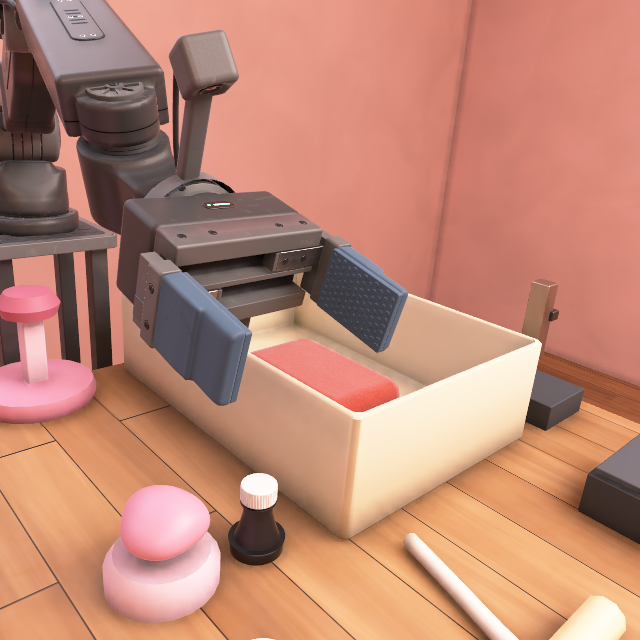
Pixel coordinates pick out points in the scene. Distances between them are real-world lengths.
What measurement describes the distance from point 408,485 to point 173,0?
1932 mm

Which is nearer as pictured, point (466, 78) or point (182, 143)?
point (182, 143)

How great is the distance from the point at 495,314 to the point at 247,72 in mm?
1785

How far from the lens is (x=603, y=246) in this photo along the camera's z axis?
275.8 centimetres

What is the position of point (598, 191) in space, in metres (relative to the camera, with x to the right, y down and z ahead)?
(1.251, -0.577, 2.730)

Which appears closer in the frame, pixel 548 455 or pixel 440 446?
pixel 440 446

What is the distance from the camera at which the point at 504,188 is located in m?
3.068

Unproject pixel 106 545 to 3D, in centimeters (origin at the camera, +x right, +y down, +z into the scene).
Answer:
(-20.0, 21.1, 57.0)

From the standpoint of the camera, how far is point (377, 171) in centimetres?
292.7

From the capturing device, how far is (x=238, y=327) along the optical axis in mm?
249

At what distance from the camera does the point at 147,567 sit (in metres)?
0.501

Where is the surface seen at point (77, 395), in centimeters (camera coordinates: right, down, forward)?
(-31.4, 9.8, 78.7)

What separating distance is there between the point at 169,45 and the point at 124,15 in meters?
0.173

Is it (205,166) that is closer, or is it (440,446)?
(440,446)

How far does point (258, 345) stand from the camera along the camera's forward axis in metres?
1.019

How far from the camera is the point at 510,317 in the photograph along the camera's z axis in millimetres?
3178

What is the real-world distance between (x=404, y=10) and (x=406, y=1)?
0.124ft

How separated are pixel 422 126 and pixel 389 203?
41.8 centimetres

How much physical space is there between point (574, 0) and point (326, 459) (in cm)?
280.0

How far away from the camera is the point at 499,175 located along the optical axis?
3.075m

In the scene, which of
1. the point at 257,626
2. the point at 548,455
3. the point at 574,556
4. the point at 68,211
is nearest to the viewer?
the point at 257,626

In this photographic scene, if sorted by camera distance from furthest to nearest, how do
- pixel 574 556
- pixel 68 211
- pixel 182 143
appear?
pixel 68 211, pixel 574 556, pixel 182 143

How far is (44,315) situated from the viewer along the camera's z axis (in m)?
0.758
